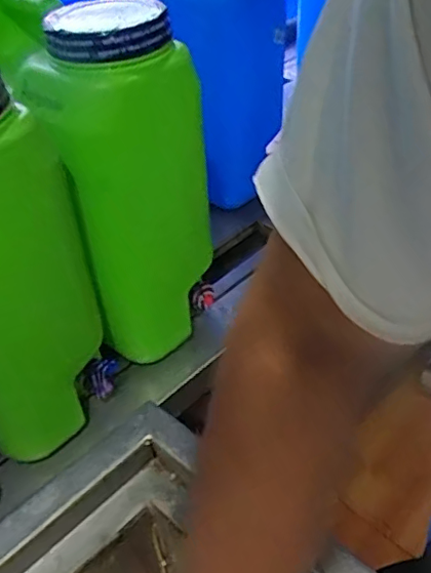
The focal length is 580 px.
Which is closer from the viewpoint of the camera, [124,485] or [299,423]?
[299,423]

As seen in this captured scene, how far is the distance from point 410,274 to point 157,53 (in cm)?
45.4

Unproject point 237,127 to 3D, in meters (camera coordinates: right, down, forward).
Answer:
(0.039, -0.274, 1.025)

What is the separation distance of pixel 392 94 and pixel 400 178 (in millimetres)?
29

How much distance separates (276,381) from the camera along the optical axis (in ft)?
0.983

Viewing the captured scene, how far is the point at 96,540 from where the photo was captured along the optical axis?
40.4 cm

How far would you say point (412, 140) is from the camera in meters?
0.204

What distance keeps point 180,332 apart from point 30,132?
0.389m

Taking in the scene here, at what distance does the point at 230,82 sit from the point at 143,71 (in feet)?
1.290

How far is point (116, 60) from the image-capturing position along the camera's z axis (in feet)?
1.880

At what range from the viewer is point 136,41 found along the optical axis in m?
0.573

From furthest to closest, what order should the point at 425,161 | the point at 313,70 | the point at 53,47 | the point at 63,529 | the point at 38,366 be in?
the point at 38,366 > the point at 53,47 > the point at 63,529 > the point at 313,70 > the point at 425,161

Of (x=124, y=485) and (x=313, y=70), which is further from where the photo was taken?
(x=124, y=485)

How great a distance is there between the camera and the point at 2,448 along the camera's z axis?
2.261 feet

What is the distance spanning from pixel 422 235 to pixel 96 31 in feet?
1.478

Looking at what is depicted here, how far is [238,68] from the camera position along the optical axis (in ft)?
3.171

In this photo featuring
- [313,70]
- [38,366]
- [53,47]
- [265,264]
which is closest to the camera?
[313,70]

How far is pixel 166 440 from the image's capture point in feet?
1.388

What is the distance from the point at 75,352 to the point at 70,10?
1.199 feet

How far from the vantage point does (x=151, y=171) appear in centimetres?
69.6

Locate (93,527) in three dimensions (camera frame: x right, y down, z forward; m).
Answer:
(-0.086, 0.172, 0.410)

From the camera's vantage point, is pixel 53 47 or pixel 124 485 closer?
pixel 124 485

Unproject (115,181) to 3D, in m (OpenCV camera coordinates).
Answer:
(-0.111, -0.116, 0.659)
